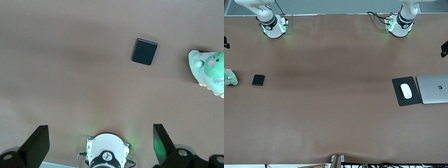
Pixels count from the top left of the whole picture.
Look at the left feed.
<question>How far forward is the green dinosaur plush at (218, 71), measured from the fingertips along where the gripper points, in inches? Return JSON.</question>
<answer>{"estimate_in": 11.9}</answer>
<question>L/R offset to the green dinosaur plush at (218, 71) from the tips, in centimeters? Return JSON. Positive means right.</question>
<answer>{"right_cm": 29.5}</answer>
